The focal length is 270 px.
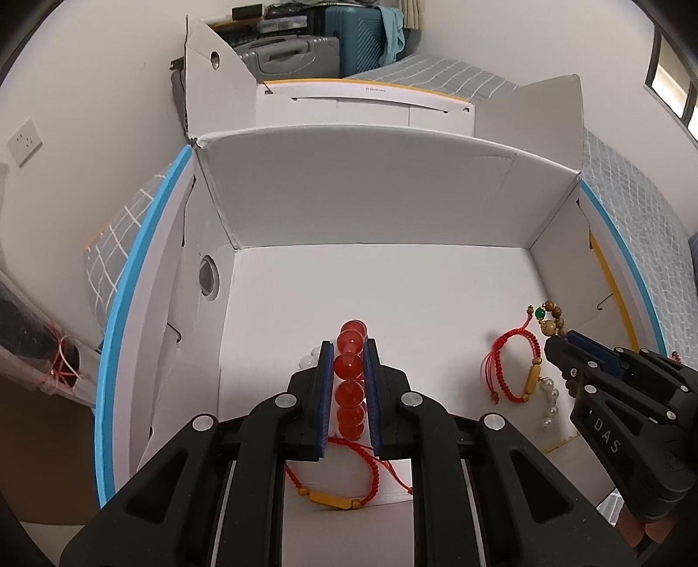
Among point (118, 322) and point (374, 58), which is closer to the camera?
point (118, 322)

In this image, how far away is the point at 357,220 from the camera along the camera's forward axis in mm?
222

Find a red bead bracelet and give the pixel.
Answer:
(350, 375)

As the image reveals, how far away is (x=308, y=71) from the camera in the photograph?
55.1 cm

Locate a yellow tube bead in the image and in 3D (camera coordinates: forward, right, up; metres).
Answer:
(533,379), at (0.184, 0.163, -0.081)

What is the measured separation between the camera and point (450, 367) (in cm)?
19.6

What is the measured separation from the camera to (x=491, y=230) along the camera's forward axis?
0.24m

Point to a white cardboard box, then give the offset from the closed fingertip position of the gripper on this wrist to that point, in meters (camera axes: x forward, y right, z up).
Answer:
(371, 210), offset (0.082, 0.020, 0.098)

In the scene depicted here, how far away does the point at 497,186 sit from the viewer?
19.1 centimetres

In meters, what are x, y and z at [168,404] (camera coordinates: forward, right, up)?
(0.109, -0.095, -0.062)

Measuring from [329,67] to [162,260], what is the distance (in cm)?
80.3

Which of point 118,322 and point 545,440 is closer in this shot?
point 118,322

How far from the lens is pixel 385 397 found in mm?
75

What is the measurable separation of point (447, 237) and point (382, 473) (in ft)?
0.71

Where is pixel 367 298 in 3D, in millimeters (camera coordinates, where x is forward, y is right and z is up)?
(223, 16, -10)

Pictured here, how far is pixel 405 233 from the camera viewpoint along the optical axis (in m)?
0.24

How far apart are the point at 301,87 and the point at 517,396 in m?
0.46

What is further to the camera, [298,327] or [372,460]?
[298,327]

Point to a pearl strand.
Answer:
(551,406)

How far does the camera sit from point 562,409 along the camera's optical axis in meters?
0.17

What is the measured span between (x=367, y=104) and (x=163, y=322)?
378mm
